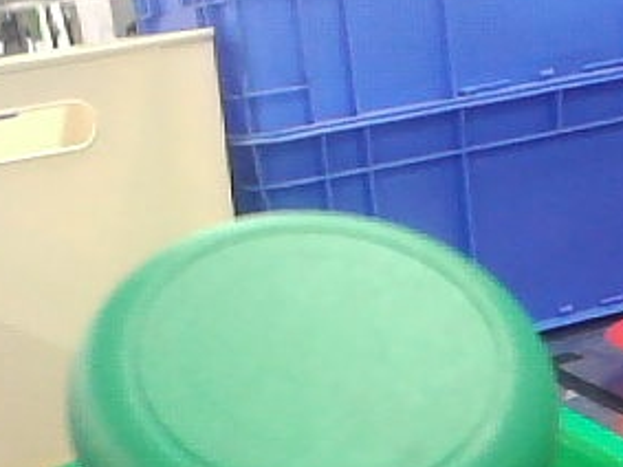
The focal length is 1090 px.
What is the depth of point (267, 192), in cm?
65.7
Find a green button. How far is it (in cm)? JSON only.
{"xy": [313, 399], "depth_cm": 8.7}
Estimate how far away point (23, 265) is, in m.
0.589
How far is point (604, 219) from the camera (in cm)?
73.4
